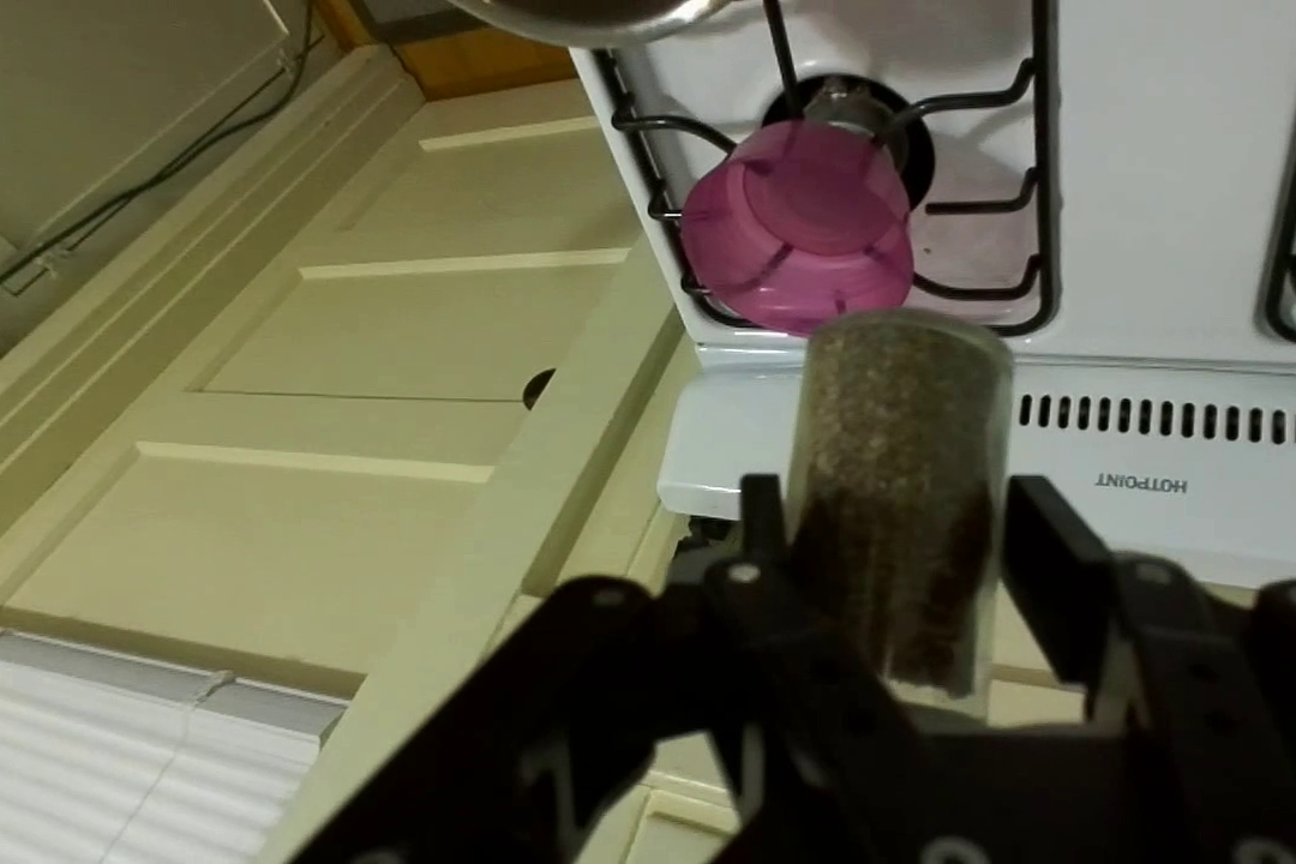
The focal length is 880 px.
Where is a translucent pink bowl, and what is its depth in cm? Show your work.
Position in the image: (796, 214)
Edges: (689, 260), (905, 193)
Size in the image = sqrt((905 - 689)**2 + (260 - 193)**2) = 226 px
Physical size ~ 11.8 cm
Depth = focal length * physical size / size in the image = 880 * 11.8 / 226 = 45.9 cm
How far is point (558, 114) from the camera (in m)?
1.573
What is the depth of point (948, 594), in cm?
14.8
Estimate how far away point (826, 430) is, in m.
0.159
